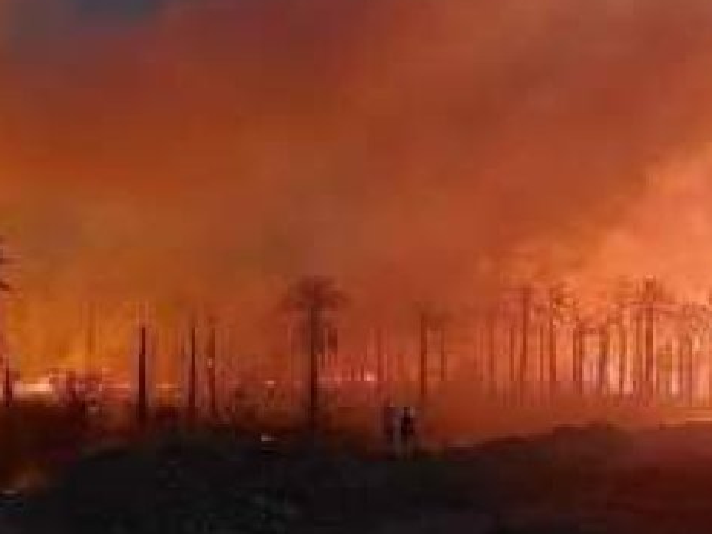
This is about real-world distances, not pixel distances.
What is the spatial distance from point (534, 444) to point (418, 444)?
19.5 m

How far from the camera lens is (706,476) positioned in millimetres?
41638

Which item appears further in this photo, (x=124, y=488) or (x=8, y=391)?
(x=8, y=391)

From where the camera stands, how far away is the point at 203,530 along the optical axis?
36554mm

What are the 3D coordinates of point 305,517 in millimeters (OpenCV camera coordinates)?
(-924, 4603, 39137)

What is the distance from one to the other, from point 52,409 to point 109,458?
92.1 feet

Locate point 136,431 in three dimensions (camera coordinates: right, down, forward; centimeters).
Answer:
(-767, 572, 7456)

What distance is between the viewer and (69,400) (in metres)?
72.1

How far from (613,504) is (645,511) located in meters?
1.26

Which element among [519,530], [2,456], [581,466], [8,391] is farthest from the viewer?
[8,391]

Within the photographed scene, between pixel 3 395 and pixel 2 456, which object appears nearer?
pixel 2 456

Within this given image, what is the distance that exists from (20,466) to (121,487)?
21.0 meters

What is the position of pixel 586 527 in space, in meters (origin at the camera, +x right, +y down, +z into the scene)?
(3.93, 4.44, 36.36)

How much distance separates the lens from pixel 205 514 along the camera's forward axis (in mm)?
37651

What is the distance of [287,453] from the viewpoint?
47.3 meters

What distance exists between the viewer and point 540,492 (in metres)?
42.1

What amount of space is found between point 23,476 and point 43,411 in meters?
17.4

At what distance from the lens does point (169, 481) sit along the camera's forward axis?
135 feet

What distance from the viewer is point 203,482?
136ft

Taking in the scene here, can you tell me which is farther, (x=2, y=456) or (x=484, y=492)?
(x=2, y=456)

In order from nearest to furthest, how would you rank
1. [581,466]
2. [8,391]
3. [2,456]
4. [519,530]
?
[519,530] → [581,466] → [2,456] → [8,391]

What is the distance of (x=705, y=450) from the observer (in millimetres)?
46792

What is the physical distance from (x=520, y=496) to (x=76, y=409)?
30.0 metres
